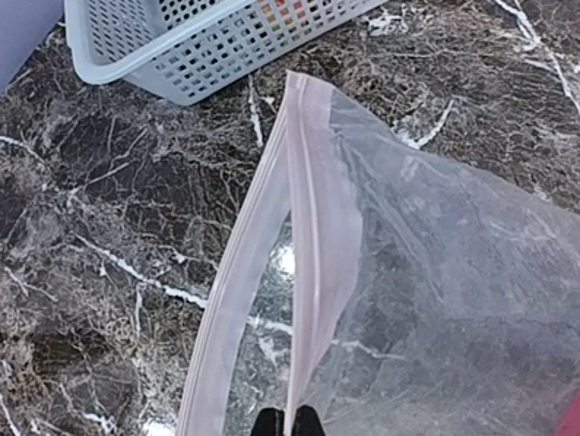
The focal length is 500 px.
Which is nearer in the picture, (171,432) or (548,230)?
(548,230)

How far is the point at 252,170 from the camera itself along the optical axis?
364mm

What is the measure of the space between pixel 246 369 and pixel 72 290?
0.167 meters

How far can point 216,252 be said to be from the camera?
349mm

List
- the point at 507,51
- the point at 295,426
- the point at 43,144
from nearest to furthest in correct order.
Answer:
the point at 295,426 < the point at 507,51 < the point at 43,144

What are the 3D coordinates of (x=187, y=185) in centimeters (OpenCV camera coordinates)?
(-7.8, -2.5, 37.9)

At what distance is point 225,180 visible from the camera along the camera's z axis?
369 mm

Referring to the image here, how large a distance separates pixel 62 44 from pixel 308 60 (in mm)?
321

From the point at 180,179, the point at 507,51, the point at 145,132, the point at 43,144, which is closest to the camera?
the point at 507,51

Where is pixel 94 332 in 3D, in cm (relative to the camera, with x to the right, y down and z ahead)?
(-14.8, 8.9, 35.6)

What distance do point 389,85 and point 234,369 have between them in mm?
227

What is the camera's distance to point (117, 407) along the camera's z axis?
1.074ft

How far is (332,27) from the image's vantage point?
0.379 meters

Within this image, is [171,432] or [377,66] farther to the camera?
[377,66]

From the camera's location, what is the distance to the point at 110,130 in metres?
0.430

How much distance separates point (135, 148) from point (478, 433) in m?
0.339

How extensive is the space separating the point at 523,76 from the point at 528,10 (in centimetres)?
6.6

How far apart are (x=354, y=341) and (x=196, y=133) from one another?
0.684 feet

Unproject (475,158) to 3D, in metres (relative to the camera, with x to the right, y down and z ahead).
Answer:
(0.122, -0.037, 0.313)

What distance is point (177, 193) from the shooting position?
0.379 meters

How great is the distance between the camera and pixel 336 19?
0.369 m

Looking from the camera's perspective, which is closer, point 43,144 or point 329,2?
point 329,2

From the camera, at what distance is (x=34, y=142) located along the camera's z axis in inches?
18.25
